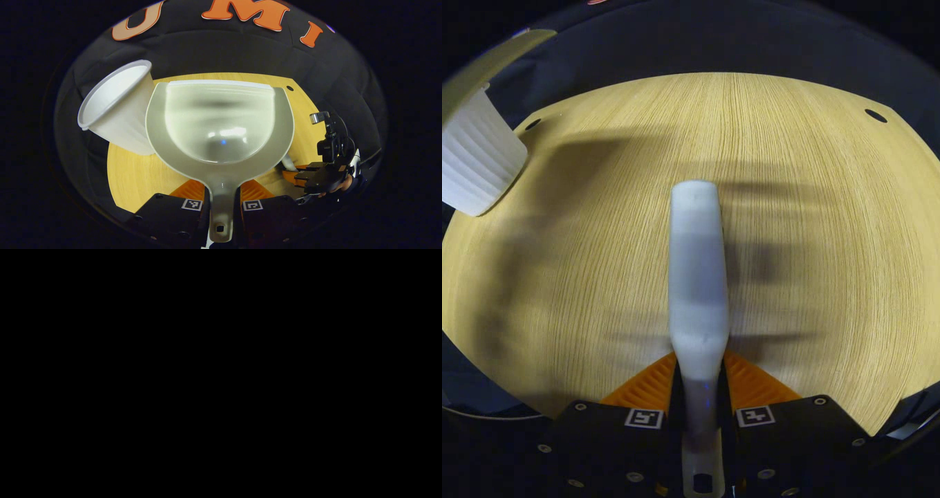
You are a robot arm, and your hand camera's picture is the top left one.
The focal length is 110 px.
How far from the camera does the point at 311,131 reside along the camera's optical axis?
0.369 meters

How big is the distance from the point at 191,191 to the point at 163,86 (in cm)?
17.2

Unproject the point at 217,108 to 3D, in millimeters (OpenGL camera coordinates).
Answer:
(-5, 30, -168)

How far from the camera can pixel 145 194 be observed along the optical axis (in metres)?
0.210

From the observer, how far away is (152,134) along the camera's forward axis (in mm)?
122

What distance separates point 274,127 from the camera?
0.161 m

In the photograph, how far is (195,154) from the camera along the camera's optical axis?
0.156 metres

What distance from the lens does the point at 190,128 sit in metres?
0.166

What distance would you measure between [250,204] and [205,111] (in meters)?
0.150

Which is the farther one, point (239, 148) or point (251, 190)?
point (239, 148)

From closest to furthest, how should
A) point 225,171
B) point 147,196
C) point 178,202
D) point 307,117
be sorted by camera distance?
point 178,202
point 225,171
point 147,196
point 307,117

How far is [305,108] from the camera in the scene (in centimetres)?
44.4

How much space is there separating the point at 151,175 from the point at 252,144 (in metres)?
0.309

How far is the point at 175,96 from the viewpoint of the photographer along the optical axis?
15.9 centimetres

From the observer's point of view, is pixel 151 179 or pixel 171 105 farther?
pixel 151 179

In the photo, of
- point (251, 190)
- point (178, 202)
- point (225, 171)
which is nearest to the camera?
point (178, 202)

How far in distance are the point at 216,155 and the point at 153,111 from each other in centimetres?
11.8

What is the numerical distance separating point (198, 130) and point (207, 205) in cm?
12.2

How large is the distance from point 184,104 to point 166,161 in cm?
10.1

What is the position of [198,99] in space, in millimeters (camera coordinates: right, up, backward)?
(-35, 45, -162)

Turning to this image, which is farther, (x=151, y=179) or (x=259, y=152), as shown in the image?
(x=151, y=179)

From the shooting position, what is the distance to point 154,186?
0.234m

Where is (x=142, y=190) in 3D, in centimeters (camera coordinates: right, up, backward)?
(-24.6, -23.0, -21.7)
